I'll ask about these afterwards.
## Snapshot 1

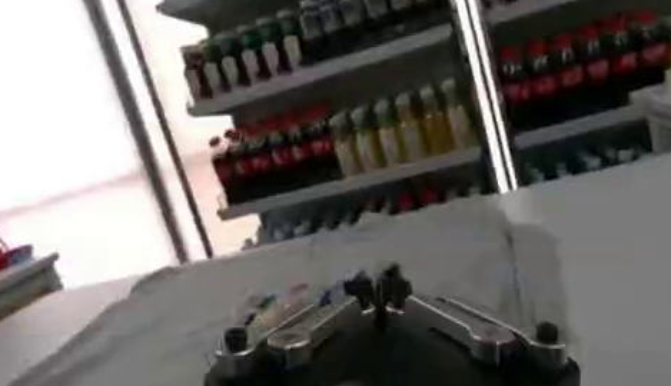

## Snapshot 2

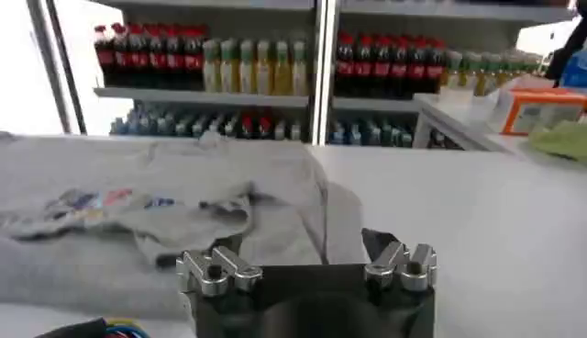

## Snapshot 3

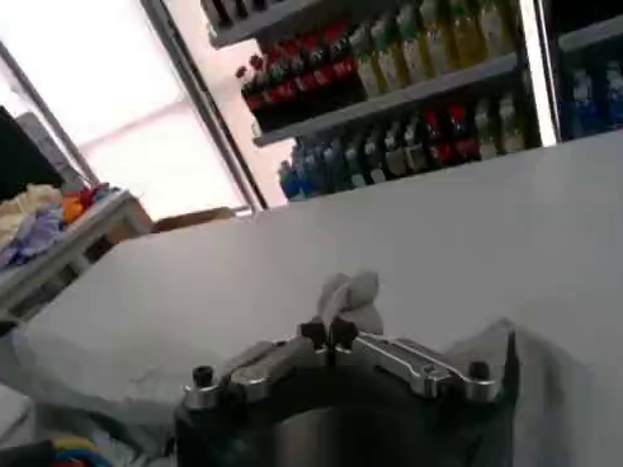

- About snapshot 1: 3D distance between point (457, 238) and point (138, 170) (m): 2.2
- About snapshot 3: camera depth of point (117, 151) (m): 2.8
